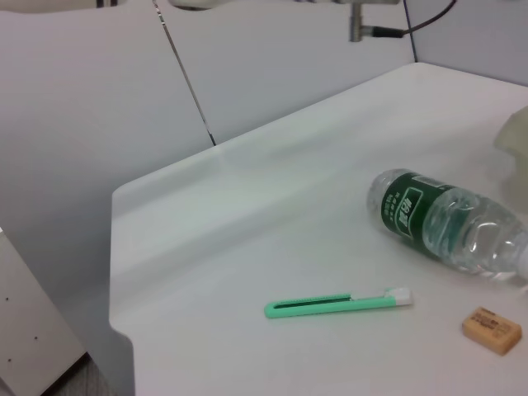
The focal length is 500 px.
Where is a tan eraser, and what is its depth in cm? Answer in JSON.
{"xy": [492, 329], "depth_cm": 33.8}
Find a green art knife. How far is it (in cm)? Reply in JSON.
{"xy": [338, 304], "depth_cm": 41.3}
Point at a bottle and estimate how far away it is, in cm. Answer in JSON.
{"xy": [445, 227], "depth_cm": 39.8}
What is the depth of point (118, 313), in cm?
52.3
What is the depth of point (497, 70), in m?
0.731
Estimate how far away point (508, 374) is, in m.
0.318
